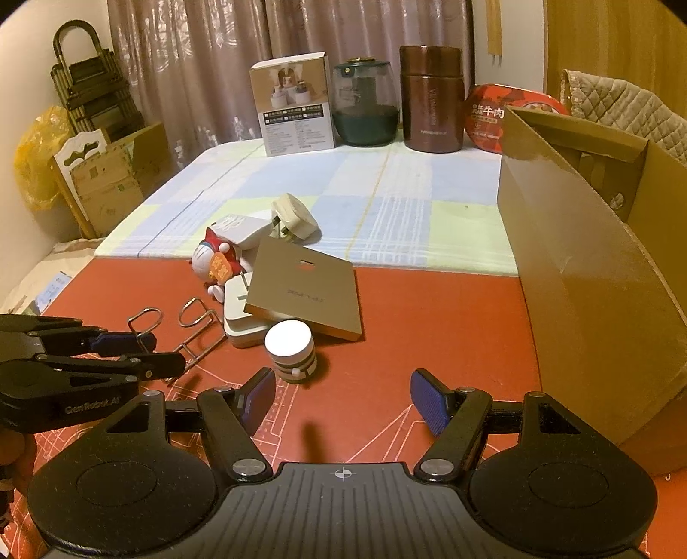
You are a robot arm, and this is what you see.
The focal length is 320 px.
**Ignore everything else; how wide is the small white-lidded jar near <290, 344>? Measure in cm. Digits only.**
3

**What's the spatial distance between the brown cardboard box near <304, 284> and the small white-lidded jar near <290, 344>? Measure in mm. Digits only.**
63

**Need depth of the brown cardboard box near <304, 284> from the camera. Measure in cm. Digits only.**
25

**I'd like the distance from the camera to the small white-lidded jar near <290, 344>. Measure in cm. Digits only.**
20

